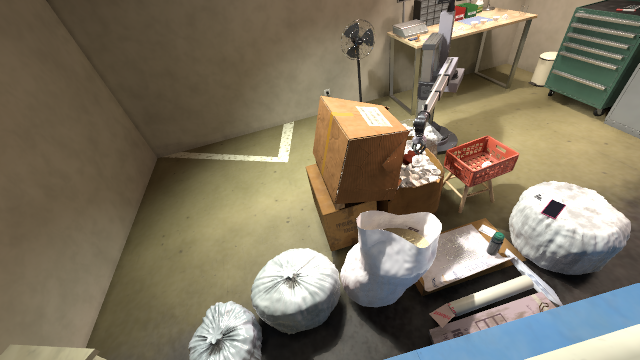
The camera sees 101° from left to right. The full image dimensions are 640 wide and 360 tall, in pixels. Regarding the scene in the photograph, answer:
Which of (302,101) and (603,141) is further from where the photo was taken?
(302,101)

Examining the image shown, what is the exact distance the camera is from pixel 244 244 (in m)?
2.375

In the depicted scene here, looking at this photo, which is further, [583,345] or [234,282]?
[234,282]

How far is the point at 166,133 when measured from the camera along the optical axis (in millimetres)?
3569

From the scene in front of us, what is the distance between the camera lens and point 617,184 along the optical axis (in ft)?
7.289

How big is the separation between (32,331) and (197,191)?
1672 mm

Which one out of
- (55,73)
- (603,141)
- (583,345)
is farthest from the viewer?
(603,141)

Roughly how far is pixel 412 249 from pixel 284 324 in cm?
89.1

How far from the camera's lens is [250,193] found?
287.6 cm

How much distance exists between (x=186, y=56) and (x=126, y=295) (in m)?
2.538

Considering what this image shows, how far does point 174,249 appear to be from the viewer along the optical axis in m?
2.461

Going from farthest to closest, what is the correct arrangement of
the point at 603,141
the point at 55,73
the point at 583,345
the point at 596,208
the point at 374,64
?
the point at 374,64, the point at 603,141, the point at 55,73, the point at 596,208, the point at 583,345

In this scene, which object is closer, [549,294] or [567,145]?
[549,294]

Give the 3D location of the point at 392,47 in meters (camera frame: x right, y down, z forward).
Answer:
(0.965, -1.763, 3.545)

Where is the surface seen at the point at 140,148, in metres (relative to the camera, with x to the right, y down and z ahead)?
(-2.285, -0.401, 3.391)

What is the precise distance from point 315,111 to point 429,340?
10.240ft

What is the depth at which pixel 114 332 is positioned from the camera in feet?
6.435

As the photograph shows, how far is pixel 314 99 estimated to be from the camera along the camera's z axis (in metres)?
3.794

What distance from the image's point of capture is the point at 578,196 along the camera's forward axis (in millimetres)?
1717

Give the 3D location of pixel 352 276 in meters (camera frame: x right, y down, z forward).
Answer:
(0.208, 0.617, 1.703)

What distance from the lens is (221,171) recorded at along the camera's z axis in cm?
326.7

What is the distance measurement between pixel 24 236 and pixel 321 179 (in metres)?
2.007

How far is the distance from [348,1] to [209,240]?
307.1 centimetres
